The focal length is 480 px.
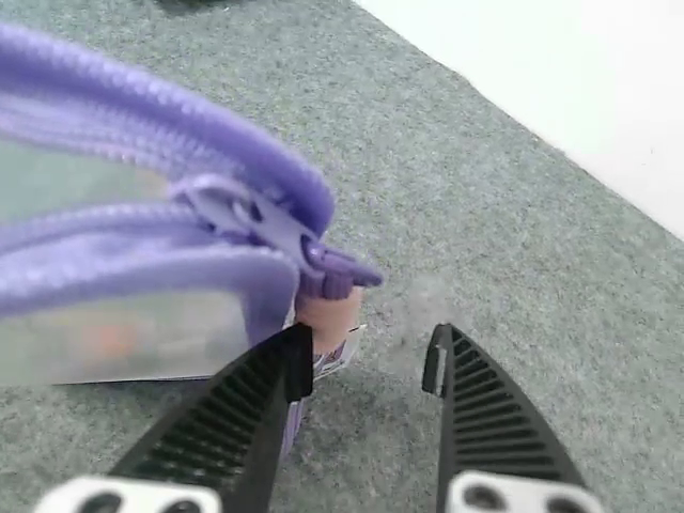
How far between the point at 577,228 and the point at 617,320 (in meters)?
0.069

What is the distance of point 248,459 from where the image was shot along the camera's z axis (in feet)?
0.273

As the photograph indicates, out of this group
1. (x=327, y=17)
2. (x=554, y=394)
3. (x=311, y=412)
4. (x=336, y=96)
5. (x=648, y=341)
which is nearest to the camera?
(x=311, y=412)

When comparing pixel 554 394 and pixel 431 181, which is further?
pixel 431 181

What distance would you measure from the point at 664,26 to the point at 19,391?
0.397 meters

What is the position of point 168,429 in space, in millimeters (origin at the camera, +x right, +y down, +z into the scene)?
(-32, 30, 83)

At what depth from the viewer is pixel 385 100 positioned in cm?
37.1

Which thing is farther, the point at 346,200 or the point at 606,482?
the point at 346,200

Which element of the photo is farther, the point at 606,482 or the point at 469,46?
the point at 469,46

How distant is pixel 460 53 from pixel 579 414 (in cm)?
28.5

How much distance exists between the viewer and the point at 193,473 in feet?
0.251

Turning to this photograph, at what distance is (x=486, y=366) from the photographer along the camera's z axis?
0.113 meters

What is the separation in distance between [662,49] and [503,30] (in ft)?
0.354

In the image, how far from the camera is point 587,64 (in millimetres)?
330

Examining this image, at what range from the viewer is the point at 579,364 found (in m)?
0.274

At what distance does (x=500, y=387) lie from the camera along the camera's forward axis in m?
0.104

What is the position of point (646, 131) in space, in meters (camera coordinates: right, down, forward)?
(0.198, -0.085, 0.326)

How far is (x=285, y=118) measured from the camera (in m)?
0.343

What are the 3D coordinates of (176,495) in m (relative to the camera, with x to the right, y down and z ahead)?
(-0.025, 0.033, 0.068)

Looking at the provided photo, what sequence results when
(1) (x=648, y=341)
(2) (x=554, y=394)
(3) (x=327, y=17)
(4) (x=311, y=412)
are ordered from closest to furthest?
(4) (x=311, y=412) < (2) (x=554, y=394) < (1) (x=648, y=341) < (3) (x=327, y=17)

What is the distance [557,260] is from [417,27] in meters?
0.231

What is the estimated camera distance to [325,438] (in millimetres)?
230

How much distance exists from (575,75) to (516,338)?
195 millimetres
